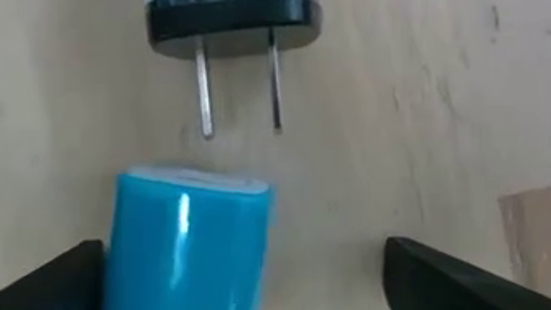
gripper lateral delta to the blue plug block at 183,270 - 14 millimeters left
the blue plug block at 183,270 z-depth - 84 millimeters
